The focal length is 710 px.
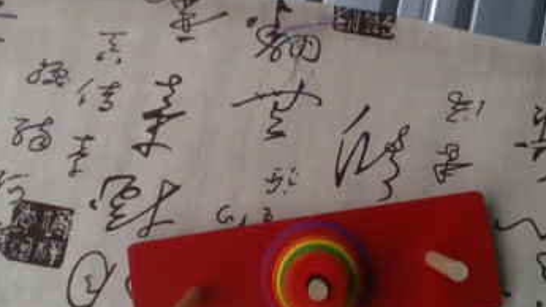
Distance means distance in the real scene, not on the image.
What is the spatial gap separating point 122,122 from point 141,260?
7.0 cm

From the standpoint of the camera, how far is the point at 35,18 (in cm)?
37.1

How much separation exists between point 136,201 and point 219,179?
4.2 cm

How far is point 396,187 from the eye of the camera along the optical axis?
360mm

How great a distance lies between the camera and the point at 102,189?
367 mm

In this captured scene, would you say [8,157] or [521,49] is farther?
[8,157]

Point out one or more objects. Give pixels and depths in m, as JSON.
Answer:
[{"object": "long red board", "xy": [211, 282], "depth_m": 0.350}, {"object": "tiny red Hanoi block", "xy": [301, 279], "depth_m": 0.302}]

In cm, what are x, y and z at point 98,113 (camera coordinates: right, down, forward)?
(-8.8, -2.1, 37.0)

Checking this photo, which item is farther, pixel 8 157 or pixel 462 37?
pixel 8 157

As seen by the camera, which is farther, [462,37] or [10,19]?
[10,19]

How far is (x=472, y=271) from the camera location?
0.34 meters

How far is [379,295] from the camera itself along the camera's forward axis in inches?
13.65

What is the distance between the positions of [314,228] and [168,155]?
85 mm

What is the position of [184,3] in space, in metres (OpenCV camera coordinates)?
(-0.044, -0.074, 0.356)

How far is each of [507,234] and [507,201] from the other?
0.02 m

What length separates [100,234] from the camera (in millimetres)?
365

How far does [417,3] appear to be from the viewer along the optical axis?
369mm

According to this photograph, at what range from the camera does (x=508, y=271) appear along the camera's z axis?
0.35m
